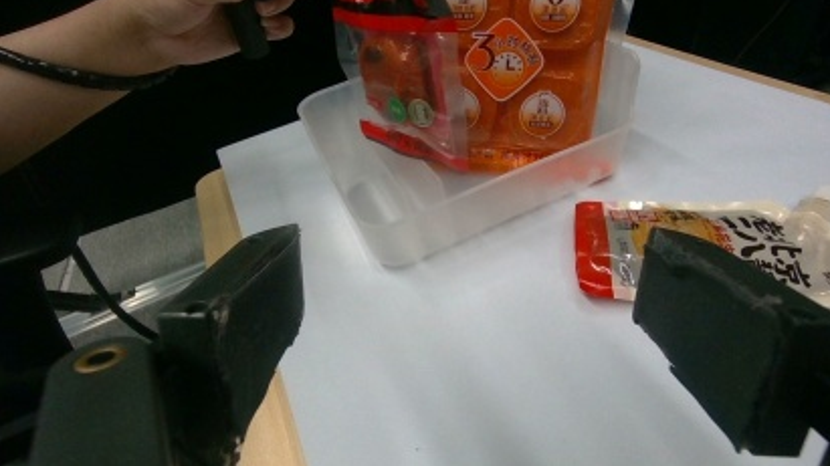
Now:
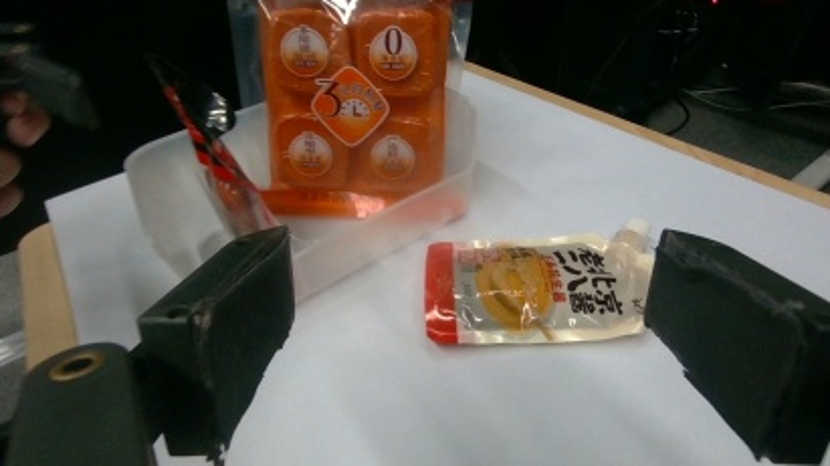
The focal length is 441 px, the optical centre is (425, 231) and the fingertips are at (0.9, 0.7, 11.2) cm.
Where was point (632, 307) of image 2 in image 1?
[824, 280]
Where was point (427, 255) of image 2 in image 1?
[575, 212]
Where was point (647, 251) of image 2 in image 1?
out of view
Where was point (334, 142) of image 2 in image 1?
[483, 96]
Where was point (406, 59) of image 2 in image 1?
[568, 9]
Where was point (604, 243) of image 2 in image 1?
[781, 211]
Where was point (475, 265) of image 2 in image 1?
[631, 224]
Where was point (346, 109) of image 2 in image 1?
[499, 63]
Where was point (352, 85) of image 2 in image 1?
[508, 38]
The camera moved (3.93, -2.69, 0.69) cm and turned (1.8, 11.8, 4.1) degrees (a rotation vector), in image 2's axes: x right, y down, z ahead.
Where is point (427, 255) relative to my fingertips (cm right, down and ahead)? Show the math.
In image 1: (575, 212)
Lens distortion: small
Without the rotation = (575, 212) rotated by (-1.8, -11.8, -4.1) degrees = (478, 219)
Disparity in x = 478 - 427 = 51 px
Pixels from centre = 478 - 425 = 53 px
Depth = (focal length * move right - pixels from centre * move ahead) / disparity = (441 * 3.93 - 53 * 0.69) / 51 = (1733.13 - 36.57) / 51 = 1696.56 / 51 = 33.3 cm
Right of the camera = (x - centre x) * depth / focal length = (427 - 425) * 33.3 / 441 = 0.2 cm
Down from the camera = (y - centre y) * depth / focal length = (255 - 231) * 33.3 / 441 = 1.8 cm
Offset = (right, down, depth) - fingertips = (0.2, 1.8, 33.3) - (0.9, 0.7, 11.2) = (-0.7, 1.1, 22.1) cm
Between the fingers? no
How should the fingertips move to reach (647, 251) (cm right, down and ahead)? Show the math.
In image 1: out of view, so can't triangulate
Estimated depth ≈ 31.5 cm
Right of the camera = (x - centre x) * depth / focal length = (647 - 425) * 31.5 / 441 = 15.9 cm
Down from the camera = (y - centre y) * depth / focal length = (251 - 231) * 31.5 / 441 = 1.4 cm
Offset = (right, down, depth) - fingertips = (15.9, 1.4, 31.5) - (0.9, 0.7, 11.2) = (15.0, 0.7, 20.3) cm
Between the fingers? no
